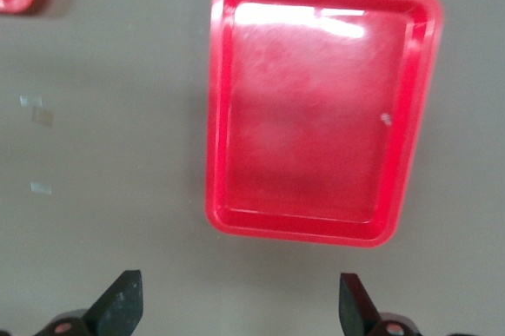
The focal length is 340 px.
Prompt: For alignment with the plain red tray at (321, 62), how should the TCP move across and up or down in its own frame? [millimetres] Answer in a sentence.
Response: The alignment correction needed for the plain red tray at (321, 62) in the tool frame is 83 millimetres to the right and 149 millimetres up.

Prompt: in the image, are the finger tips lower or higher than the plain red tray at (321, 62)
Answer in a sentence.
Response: The finger tips are lower in the image.

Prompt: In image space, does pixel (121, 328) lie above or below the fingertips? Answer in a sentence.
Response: In the picture, pixel (121, 328) is below the fingertips.

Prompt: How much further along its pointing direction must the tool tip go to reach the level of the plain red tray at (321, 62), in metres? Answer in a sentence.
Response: The axial distance from the jaws to the plain red tray at (321, 62) is 0.281 metres.

